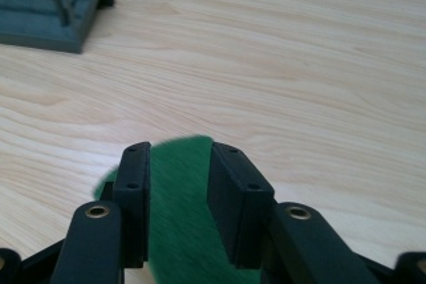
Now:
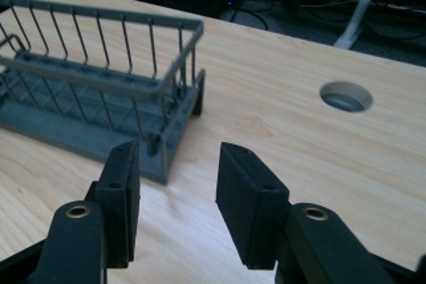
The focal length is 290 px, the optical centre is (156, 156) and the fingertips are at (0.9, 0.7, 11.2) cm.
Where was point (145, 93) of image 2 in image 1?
out of view
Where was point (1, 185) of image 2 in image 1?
out of view
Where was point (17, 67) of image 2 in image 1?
out of view
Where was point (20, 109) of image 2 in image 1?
out of view
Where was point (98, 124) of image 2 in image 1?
[11, 8]
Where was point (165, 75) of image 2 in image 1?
out of view
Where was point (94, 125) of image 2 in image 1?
[8, 10]
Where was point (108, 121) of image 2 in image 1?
[20, 4]
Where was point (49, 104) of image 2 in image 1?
out of view
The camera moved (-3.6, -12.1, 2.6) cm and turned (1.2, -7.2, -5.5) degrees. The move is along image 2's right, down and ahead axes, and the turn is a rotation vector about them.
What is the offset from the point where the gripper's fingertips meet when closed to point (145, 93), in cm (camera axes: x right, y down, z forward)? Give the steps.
In image 1: out of view, so can't triangulate
Depth by eye ≈ 19.7 cm
Right of the camera = (x − centre x) × depth ÷ focal length = (145 − 156) × 19.7 ÷ 290 = -0.7 cm
Down from the camera = (y − centre y) × depth ÷ focal length = (93 − 156) × 19.7 ÷ 290 = -4.3 cm
From the fingertips = (right, down, depth) − fingertips = (-0.7, -4.3, 19.7) − (0.9, 0.7, 11.2) = (-1.6, -5.0, 8.5) cm
Would the fingertips close on that exact spot? no
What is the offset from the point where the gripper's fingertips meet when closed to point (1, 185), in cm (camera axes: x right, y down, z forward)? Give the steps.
In image 1: out of view, so can't triangulate
Depth by eye ≈ 27.3 cm
Right of the camera = (x − centre x) × depth ÷ focal length = (1 − 156) × 27.3 ÷ 290 = -14.6 cm
Down from the camera = (y − centre y) × depth ÷ focal length = (185 − 156) × 27.3 ÷ 290 = 2.7 cm
From the fingertips = (right, down, depth) − fingertips = (-14.6, 2.7, 27.3) − (0.9, 0.7, 11.2) = (-15.5, 2.0, 16.1) cm
Would the fingertips close on that exact spot? no
